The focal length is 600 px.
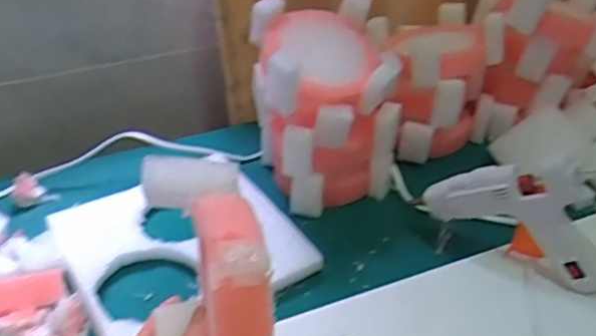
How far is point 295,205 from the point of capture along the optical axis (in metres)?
0.544

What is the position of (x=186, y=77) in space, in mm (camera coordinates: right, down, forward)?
(-139, -112, 743)

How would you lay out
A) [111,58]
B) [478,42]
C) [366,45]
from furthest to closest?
[111,58], [478,42], [366,45]

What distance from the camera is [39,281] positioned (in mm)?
459

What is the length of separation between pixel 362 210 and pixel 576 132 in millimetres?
215

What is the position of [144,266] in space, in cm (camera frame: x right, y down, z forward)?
(-12.8, 8.2, 50.0)

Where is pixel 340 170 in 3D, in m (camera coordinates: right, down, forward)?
(0.038, 0.002, 0.537)

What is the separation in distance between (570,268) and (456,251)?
9.8cm

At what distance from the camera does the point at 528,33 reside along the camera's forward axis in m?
0.562

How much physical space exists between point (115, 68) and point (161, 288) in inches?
13.24

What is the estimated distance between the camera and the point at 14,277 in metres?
0.454

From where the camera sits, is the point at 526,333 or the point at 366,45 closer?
the point at 526,333

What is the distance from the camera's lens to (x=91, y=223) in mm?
525

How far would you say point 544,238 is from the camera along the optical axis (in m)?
0.453

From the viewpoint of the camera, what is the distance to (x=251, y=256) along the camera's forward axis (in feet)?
0.956

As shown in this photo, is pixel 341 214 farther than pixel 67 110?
No

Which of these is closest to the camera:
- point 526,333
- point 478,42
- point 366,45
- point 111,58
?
point 526,333

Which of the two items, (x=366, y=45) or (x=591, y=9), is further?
(x=591, y=9)

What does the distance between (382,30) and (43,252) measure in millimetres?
390

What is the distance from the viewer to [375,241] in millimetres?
528

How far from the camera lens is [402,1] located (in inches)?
29.01

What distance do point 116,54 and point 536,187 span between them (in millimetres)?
493

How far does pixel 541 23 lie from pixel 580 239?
0.700ft
